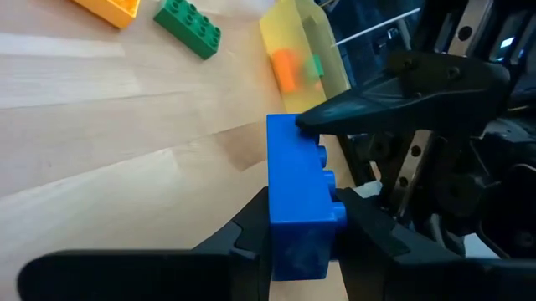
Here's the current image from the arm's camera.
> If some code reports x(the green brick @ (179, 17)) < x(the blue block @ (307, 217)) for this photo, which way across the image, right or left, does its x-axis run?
Right
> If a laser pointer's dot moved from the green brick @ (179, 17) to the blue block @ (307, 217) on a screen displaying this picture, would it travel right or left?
Right
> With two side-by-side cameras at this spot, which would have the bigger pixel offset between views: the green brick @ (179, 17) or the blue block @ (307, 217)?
The blue block
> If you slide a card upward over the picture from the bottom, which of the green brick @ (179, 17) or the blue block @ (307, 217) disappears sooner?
The blue block
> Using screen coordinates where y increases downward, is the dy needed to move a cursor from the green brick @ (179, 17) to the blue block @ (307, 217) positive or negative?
Positive
